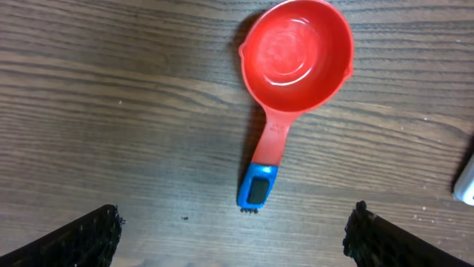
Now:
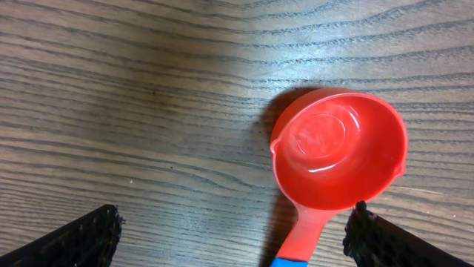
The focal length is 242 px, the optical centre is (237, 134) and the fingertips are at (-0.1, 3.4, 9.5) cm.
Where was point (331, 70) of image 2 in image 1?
out of view
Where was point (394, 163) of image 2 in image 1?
[344, 66]
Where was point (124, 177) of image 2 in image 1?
[113, 98]
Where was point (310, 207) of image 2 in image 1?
[278, 110]
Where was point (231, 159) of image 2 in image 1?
[209, 78]
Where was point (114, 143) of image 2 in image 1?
[102, 65]
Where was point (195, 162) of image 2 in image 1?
[177, 81]
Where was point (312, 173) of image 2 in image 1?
[280, 87]
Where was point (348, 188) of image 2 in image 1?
[310, 95]
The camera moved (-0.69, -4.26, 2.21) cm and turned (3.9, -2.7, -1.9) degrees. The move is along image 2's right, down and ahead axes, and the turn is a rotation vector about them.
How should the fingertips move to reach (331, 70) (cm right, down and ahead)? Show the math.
Same point in image 1: out of view, so can't triangulate
Depth ≈ 13.5 cm
Right of the camera = (x - centre x) × depth / focal length = (331 - 237) × 13.5 / 242 = 5.2 cm
Down from the camera = (y - centre y) × depth / focal length = (70 - 134) × 13.5 / 242 = -3.6 cm
Offset = (right, down, depth) - fingertips = (5.2, -3.6, 13.5) - (-0.1, 3.4, 9.5) = (5.3, -7.0, 4.0) cm
Between the fingers? no
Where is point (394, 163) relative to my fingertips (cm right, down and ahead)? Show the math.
Same point in image 1: (344, 66)
Lens distortion: small
With the camera's turn undone = (344, 66) rotated by (-3.9, 2.7, 1.9) degrees = (358, 86)
Shift in y = 86 - 163 = -77 px
Pixels from centre = 86 - 134 = -48 px
Depth = (focal length × move down - pixels from centre × move ahead) / shift = (242 × (-4.26) - (-48) × 2.21) / (-77) = (-1030.92 - (-106.08)) / (-77) = -924.84 / (-77) = 12.0 cm
Right of the camera = (x - centre x) × depth / focal length = (394 - 237) × 12.0 / 242 = 7.8 cm
Down from the camera = (y - centre y) × depth / focal length = (163 - 134) × 12.0 / 242 = 1.4 cm
Offset = (right, down, depth) - fingertips = (7.8, 1.4, 12.0) - (-0.1, 3.4, 9.5) = (7.9, -2.0, 2.5) cm
Between the fingers? no
